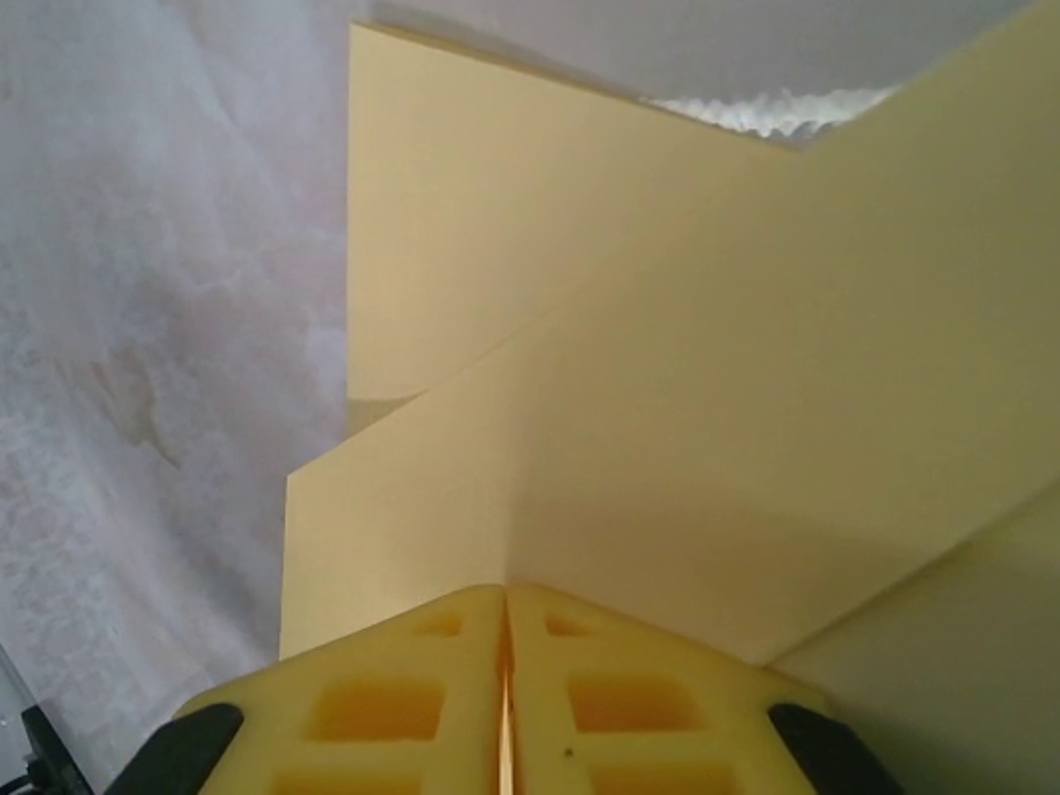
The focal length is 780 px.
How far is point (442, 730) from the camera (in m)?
0.06
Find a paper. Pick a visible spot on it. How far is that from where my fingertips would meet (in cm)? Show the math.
Where the fingertips would meet: at (511, 622), depth ≈ 9.3 cm
Paper: at (819, 379), depth ≈ 5.8 cm
Forward = object depth - fingertip depth = 5.8 - 9.3 = -3.5 cm
Right of the fingertips ≈ 2.3 cm
Down from the fingertips ≈ -3.1 cm
Straight-line distance = √(forward² + right² + down²) = √((-3.5)² + 2.3² + (-3.1)²) = 5.2 cm
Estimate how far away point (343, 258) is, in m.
0.10
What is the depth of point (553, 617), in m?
0.08
